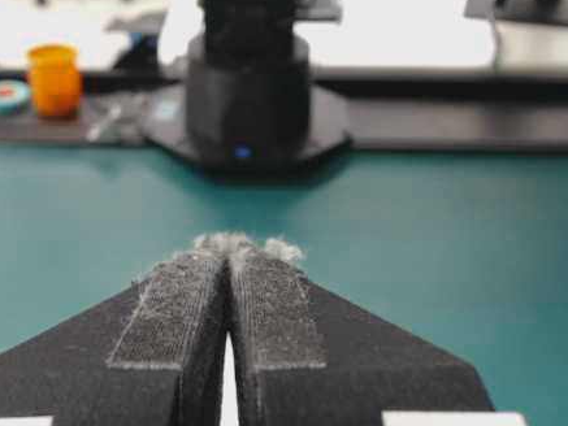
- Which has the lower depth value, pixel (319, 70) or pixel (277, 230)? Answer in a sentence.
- It's pixel (277, 230).
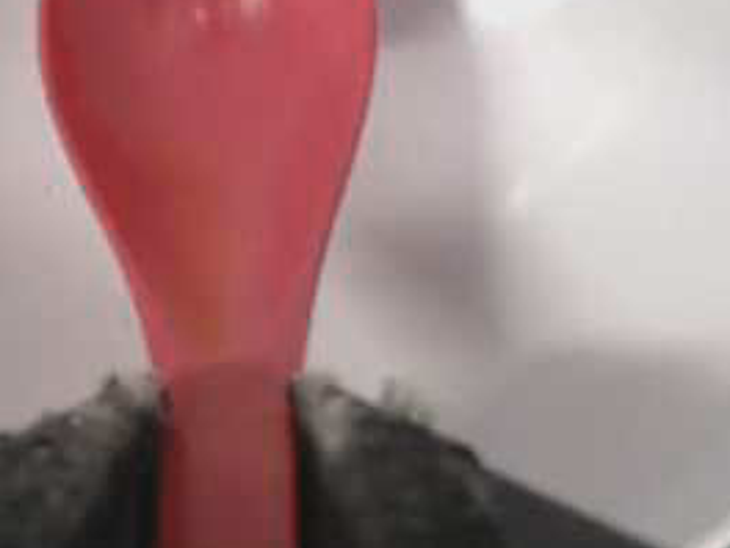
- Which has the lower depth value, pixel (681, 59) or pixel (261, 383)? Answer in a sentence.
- It's pixel (261, 383).
